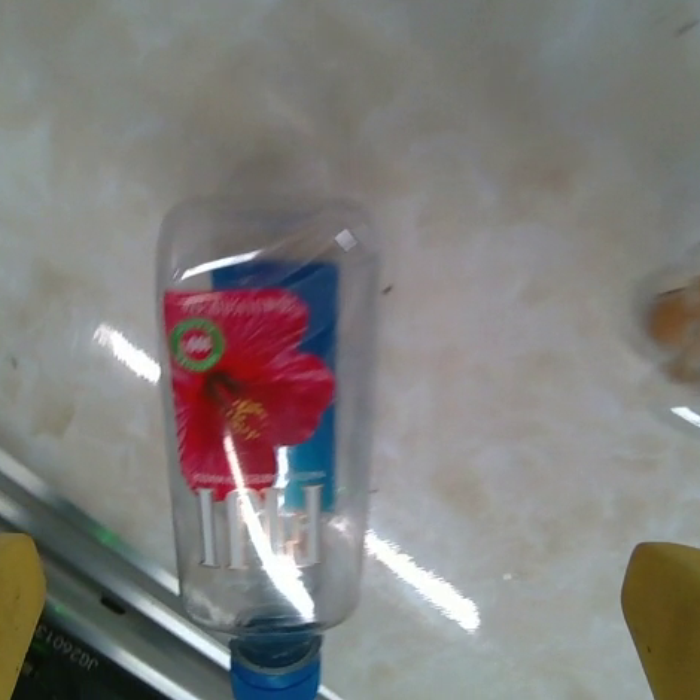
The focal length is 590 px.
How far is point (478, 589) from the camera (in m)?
0.223
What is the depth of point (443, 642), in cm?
22.9
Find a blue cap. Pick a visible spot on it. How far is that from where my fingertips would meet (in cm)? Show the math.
Where the fingertips would meet: pixel (333, 567), depth ~ 9.4 cm
Blue cap: pixel (276, 672), depth ~ 17.8 cm
Forward = object depth - fingertip depth = 17.8 - 9.4 = 8.4 cm
Right of the fingertips ~ -1.7 cm
Down from the fingertips ~ 6.3 cm
Distance = sqrt(forward**2 + right**2 + down**2) = sqrt(8.4**2 + (-1.7)**2 + 6.3**2) = 10.6 cm
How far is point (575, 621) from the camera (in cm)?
22.8
